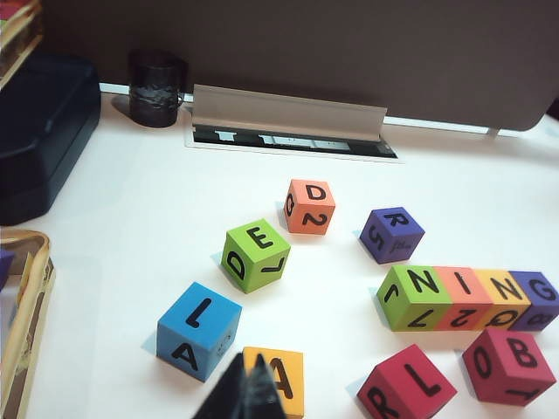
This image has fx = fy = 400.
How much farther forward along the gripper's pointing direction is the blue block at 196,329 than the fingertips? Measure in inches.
~6.6 inches.

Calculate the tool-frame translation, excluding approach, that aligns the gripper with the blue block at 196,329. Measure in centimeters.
6.5 centimeters left and 16.0 centimeters down.

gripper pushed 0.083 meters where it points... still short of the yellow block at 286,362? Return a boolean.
True

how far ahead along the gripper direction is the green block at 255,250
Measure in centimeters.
~26.8 centimeters.

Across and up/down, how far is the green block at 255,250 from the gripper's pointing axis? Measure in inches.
1.0 inches left and 6.0 inches down.

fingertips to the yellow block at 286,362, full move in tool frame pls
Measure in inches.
0.3 inches right, 7.1 inches down and 6.0 inches forward.

